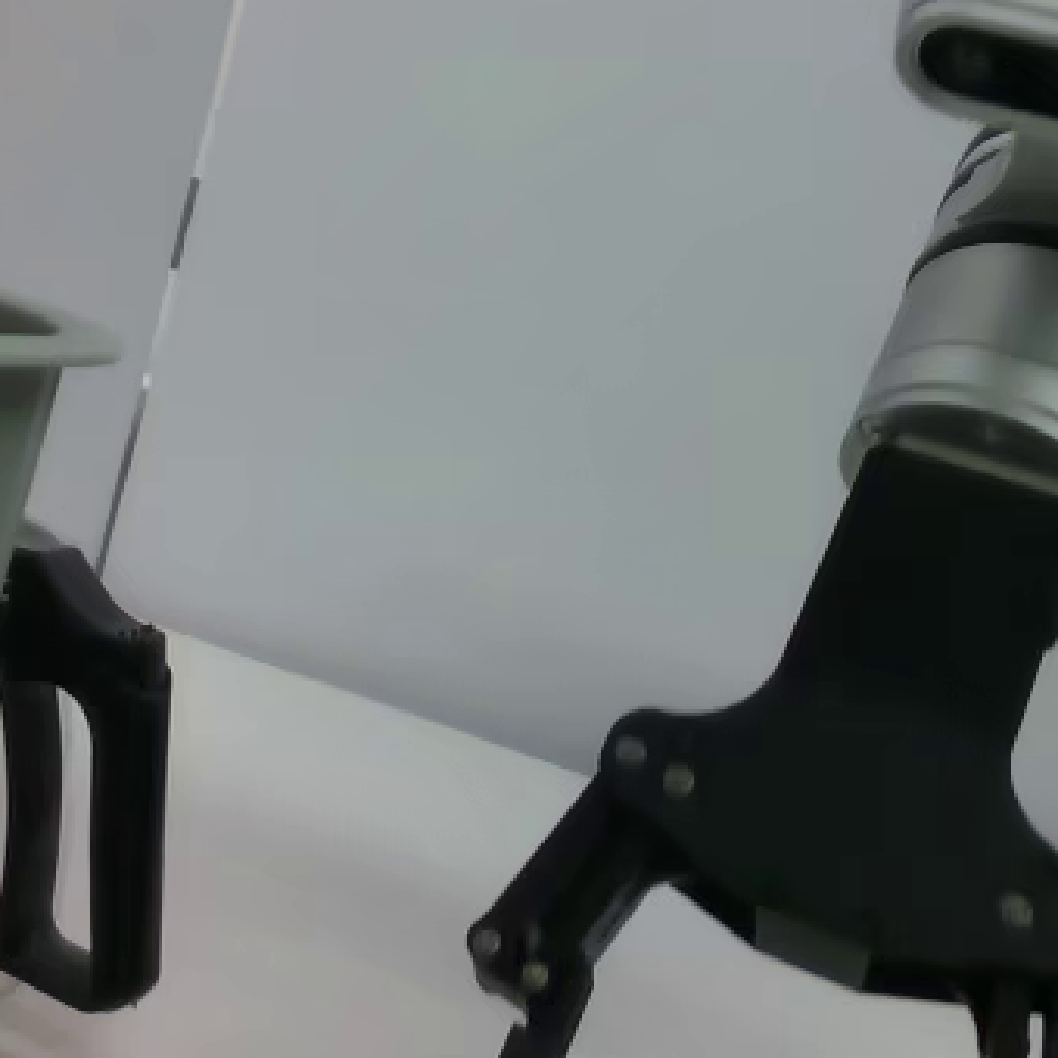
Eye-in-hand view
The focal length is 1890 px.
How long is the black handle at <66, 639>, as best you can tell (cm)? The longest side of the black handle at <66, 639> is approximately 10.9 cm.
